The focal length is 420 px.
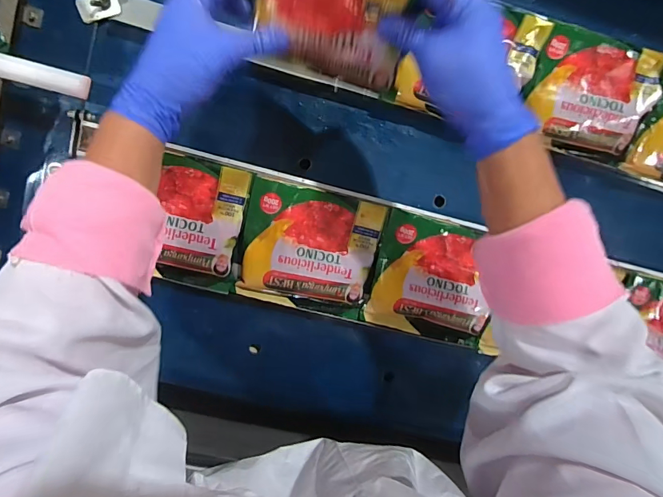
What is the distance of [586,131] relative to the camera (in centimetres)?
47.3

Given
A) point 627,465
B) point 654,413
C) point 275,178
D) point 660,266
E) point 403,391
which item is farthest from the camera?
point 660,266

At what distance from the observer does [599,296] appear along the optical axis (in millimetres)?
314

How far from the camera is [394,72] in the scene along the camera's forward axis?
1.172ft

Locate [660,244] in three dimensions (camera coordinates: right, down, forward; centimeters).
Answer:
(40.5, -0.5, 53.9)

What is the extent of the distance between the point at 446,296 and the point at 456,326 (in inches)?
1.53

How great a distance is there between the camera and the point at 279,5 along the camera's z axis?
311 millimetres

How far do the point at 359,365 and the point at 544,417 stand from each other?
243mm

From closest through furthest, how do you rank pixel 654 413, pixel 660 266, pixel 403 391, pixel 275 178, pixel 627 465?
pixel 627 465 < pixel 654 413 < pixel 275 178 < pixel 403 391 < pixel 660 266

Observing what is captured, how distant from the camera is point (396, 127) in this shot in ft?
1.535

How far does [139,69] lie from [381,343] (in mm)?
375

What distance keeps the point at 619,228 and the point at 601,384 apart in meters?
0.320

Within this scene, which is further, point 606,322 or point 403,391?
point 403,391

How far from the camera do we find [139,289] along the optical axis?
314mm

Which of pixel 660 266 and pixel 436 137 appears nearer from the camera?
pixel 436 137

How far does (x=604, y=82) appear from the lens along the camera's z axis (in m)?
0.467

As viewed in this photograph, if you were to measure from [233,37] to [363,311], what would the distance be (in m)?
0.305

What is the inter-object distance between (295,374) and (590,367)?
1.017 ft

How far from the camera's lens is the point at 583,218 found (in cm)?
31.8

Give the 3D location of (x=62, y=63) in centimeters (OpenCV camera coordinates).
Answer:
(-28.1, -19.2, 41.7)

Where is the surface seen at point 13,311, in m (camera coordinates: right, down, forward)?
(-0.198, 0.039, 0.248)

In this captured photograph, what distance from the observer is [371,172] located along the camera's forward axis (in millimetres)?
476

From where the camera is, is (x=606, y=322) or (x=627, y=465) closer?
(x=627, y=465)
